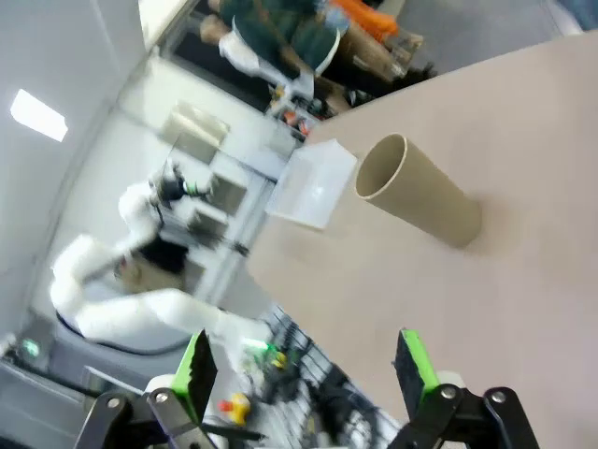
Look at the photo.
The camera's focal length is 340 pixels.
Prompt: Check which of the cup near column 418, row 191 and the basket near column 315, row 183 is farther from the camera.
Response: The basket

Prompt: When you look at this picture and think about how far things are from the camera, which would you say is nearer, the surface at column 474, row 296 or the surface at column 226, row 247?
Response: The surface at column 474, row 296

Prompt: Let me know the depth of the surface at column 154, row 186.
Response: Approx. 3.5 ft

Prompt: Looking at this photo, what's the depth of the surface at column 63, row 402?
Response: Approx. 8.7 ft

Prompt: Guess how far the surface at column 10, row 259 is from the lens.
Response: Approx. 7.7 ft

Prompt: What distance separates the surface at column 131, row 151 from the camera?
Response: Approx. 11.8 ft

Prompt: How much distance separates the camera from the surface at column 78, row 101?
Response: Approx. 8.0 ft

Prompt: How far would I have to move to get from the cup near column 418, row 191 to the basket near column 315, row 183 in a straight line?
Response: Approx. 1.6 ft

